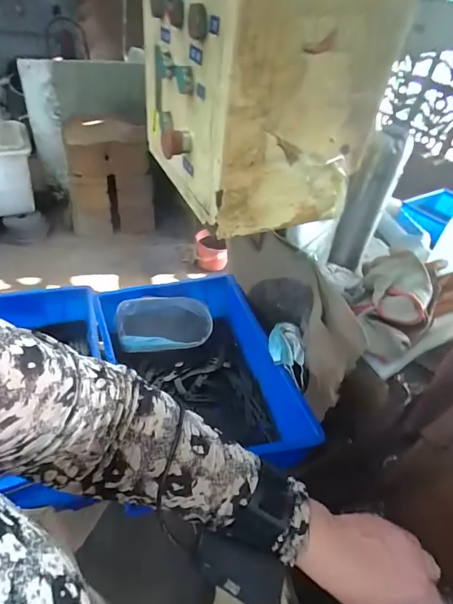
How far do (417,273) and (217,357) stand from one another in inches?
15.95

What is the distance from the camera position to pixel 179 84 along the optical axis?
17.99 inches

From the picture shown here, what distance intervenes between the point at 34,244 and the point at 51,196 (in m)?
0.538

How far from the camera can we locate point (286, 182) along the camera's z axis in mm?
469

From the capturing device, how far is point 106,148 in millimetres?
1863

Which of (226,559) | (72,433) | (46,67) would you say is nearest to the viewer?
(72,433)

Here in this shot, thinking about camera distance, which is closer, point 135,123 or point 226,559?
point 226,559

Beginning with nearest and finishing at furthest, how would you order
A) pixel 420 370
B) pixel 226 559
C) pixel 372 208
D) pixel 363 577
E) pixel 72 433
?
pixel 72 433 → pixel 226 559 → pixel 363 577 → pixel 420 370 → pixel 372 208

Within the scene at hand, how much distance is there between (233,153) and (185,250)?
70.54 inches

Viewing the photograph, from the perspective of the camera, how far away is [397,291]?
54.3 centimetres

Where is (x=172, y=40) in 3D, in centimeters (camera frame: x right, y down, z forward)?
(-6.7, -32.3, 45.6)

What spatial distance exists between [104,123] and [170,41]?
1.905 m

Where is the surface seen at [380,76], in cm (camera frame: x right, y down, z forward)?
(17.9, -26.4, 44.1)

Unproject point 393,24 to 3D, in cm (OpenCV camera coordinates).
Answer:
(18.4, -30.7, 41.5)

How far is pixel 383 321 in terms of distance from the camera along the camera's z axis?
545 mm

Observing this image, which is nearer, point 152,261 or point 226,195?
point 226,195

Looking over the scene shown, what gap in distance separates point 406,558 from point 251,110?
42.7cm

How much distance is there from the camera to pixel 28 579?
0.170 m

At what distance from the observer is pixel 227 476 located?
11.94 inches

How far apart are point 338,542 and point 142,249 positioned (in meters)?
1.964

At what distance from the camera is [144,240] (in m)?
2.148

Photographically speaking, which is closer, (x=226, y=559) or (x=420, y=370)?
(x=226, y=559)

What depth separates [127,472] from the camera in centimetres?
28.6
